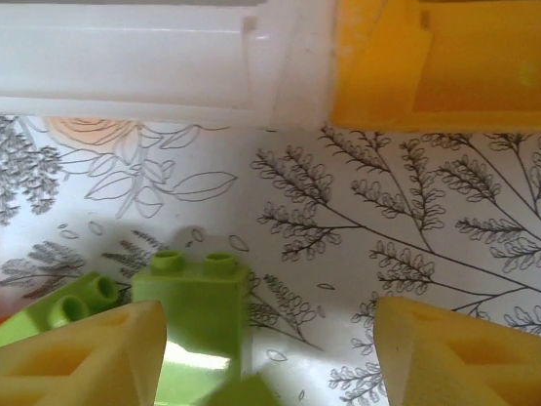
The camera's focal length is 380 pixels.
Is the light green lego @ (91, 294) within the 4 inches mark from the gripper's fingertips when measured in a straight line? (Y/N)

Y

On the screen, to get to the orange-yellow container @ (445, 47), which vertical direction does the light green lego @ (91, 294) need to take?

up

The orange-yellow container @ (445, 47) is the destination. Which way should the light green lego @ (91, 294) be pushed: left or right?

right

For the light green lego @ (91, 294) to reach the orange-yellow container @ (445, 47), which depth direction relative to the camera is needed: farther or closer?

closer

